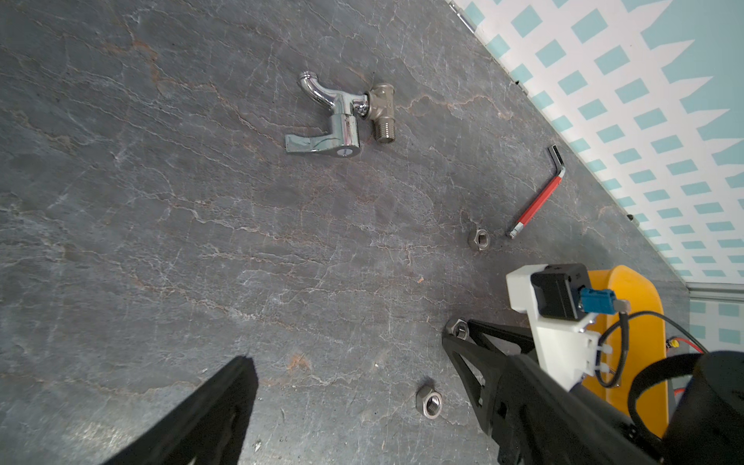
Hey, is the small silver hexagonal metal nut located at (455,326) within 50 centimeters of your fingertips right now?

Yes.

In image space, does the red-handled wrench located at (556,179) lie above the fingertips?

Yes.

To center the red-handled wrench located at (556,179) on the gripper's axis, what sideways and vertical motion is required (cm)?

Right 28.5 centimeters; down 3.5 centimeters.

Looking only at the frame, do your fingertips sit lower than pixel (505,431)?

No.

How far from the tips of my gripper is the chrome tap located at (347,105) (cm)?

About 21.7 centimeters.

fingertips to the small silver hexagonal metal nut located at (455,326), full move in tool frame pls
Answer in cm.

Right 9.0 centimeters; down 13.3 centimeters; forward 14.6 centimeters.

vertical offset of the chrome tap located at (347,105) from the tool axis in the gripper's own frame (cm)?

Up 7.3 centimeters.

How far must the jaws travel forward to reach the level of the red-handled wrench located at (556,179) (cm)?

About 33.1 centimeters.

